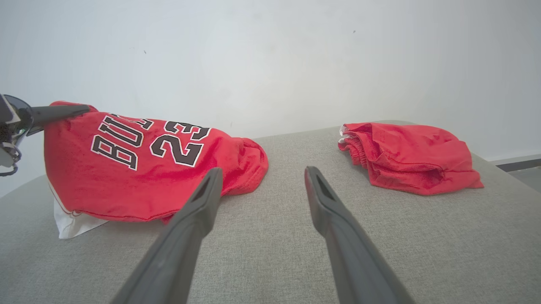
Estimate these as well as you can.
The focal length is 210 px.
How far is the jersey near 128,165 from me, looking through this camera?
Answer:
296 mm, roughly.
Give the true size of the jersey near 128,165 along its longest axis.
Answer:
Maybe 283 mm.
